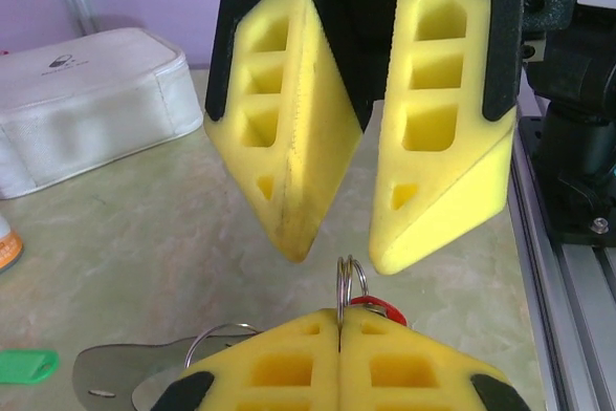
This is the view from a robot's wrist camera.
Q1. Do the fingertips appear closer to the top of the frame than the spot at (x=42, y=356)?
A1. Yes.

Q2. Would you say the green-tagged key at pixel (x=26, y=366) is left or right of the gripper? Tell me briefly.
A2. My answer: left.

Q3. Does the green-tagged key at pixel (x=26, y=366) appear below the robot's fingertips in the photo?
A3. Yes.

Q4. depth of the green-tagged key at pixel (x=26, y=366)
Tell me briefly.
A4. That's 0.266 m.

